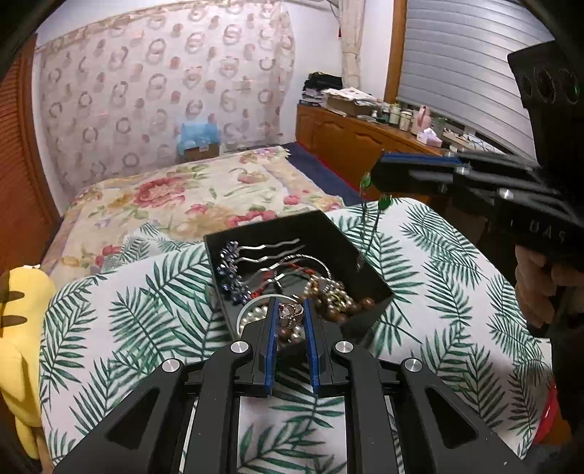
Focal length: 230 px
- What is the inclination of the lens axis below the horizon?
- ~40 degrees.
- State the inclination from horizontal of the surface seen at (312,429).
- ~0 degrees.
